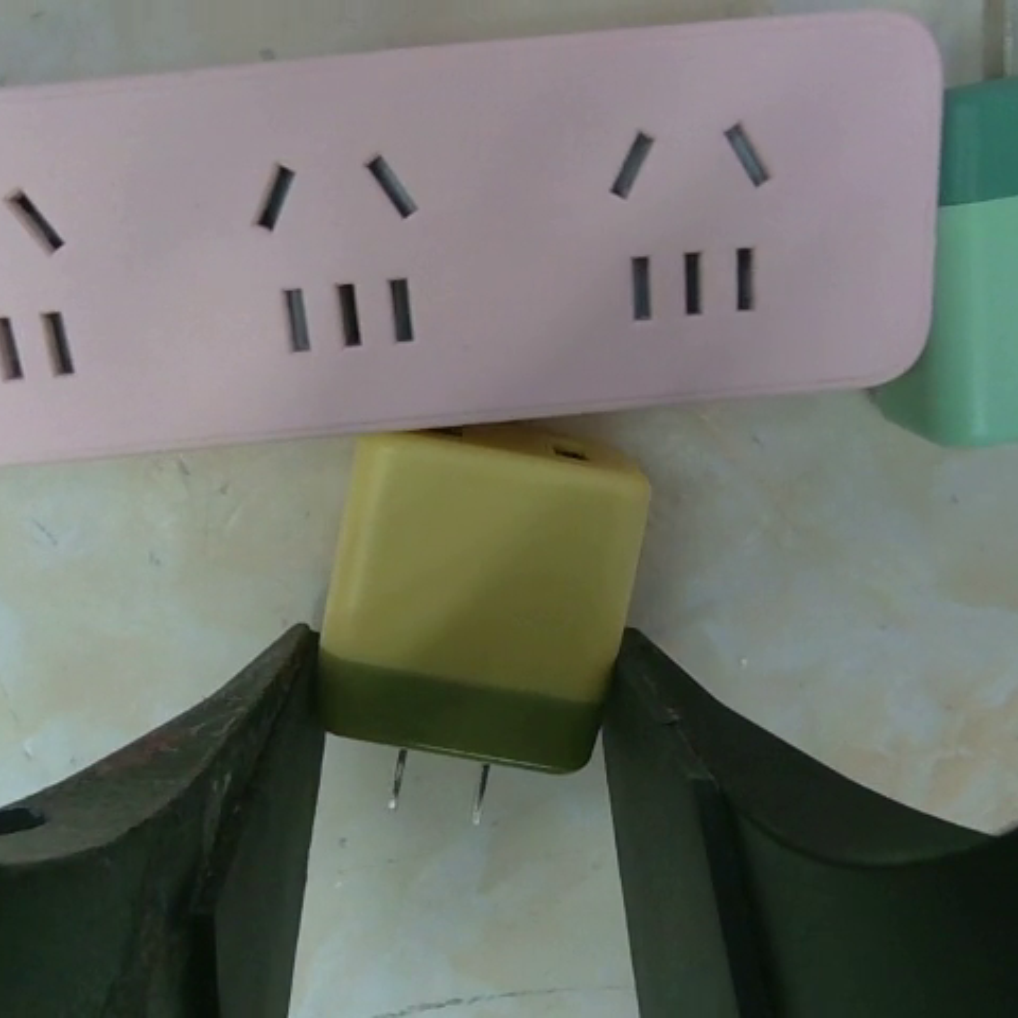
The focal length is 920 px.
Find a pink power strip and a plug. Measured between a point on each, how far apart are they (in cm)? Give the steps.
Pink power strip: at (493, 232), depth ≈ 10.8 cm
Plug: at (493, 524), depth ≈ 12.0 cm
Difference in the image plane ≈ 3.5 cm
Depth difference = 12.0 - 10.8 = 1.2 cm
Straight-line distance = √(difference in the image plane² + depth difference²) = √(3.5² + 1.2²) = 3.7 cm
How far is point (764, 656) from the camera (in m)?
0.155
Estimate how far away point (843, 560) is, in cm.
15.1
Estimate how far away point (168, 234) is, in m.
0.108
